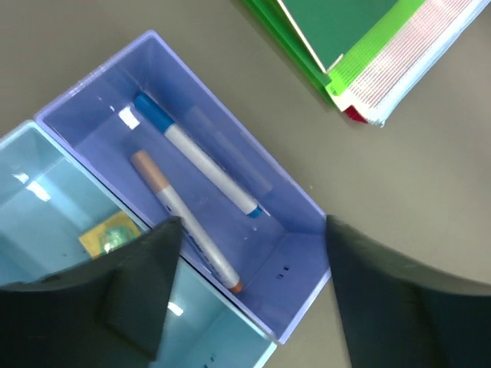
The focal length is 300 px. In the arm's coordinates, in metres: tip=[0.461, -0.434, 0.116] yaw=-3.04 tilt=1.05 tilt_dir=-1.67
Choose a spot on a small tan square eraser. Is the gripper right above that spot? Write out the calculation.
Small tan square eraser: at (111, 234)
Going straight down, the gripper lands at: (216, 224)
Error right in the image ≈ -0.071 m
Error up in the image ≈ -0.007 m
Image right, in the arm's axes = (cos(yaw), sin(yaw)) = (cos(-3.04), sin(-3.04)) = (-0.995, -0.101)
Image up, in the arm's axes = (-sin(yaw), cos(yaw)) = (0.101, -0.995)
Move = error right × image right + error up × image up = -0.071 × (-0.995, -0.101) + (-0.007) × (0.101, -0.995) = (0.070, 0.014) m
New position = tip + move = (0.461, -0.434) + (0.070, 0.014) = (0.531, -0.420) m
Length of the move = √(0.070² + 0.014²) = 0.071 m
Lined up (within 0.02 m)? 0.071 ≥ 0.02, so no
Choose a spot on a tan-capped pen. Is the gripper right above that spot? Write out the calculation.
Tan-capped pen: at (195, 229)
Going straight down, the gripper lands at: (216, 224)
Error right in the image ≈ -0.017 m
Error up in the image ≈ -0.003 m
Image right, in the arm's axes = (cos(yaw), sin(yaw)) = (cos(-3.04), sin(-3.04)) = (-0.995, -0.101)
Image up, in the arm's axes = (-sin(yaw), cos(yaw)) = (0.101, -0.995)
Move = error right × image right + error up × image up = -0.017 × (-0.995, -0.101) + (-0.003) × (0.101, -0.995) = (0.017, 0.005) m
New position = tip + move = (0.461, -0.434) + (0.017, 0.005) = (0.478, -0.429) m
Length of the move = √(0.017² + 0.005²) = 0.018 m
Lined up (within 0.02 m)? 0.018 < 0.02, so yes
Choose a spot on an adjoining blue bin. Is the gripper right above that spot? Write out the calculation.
Adjoining blue bin: at (46, 176)
Going straight down, the gripper lands at: (216, 224)
Error right in the image ≈ -0.114 m
Error up in the image ≈ 0.031 m
Image right, in the arm's axes = (cos(yaw), sin(yaw)) = (cos(-3.04), sin(-3.04)) = (-0.995, -0.101)
Image up, in the arm's axes = (-sin(yaw), cos(yaw)) = (0.101, -0.995)
Move = error right × image right + error up × image up = -0.114 × (-0.995, -0.101) + 0.031 × (0.101, -0.995) = (0.117, -0.019) m
New position = tip + move = (0.461, -0.434) + (0.117, -0.019) = (0.578, -0.453) m
Length of the move = √(0.117² + (-0.019)²) = 0.119 m
Lined up (within 0.02 m)? 0.119 ≥ 0.02, so no
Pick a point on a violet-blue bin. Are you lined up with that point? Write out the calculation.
Violet-blue bin: at (100, 84)
Going straight down, the gripper lands at: (216, 224)
Error right in the image ≈ -0.076 m
Error up in the image ≈ 0.072 m
Image right, in the arm's axes = (cos(yaw), sin(yaw)) = (cos(-3.04), sin(-3.04)) = (-0.995, -0.101)
Image up, in the arm's axes = (-sin(yaw), cos(yaw)) = (0.101, -0.995)
Move = error right × image right + error up × image up = -0.076 × (-0.995, -0.101) + 0.072 × (0.101, -0.995) = (0.083, -0.064) m
New position = tip + move = (0.461, -0.434) + (0.083, -0.064) = (0.544, -0.498) m
Length of the move = √(0.083² + (-0.064)²) = 0.105 m
Lined up (within 0.02 m)? 0.105 ≥ 0.02, so no
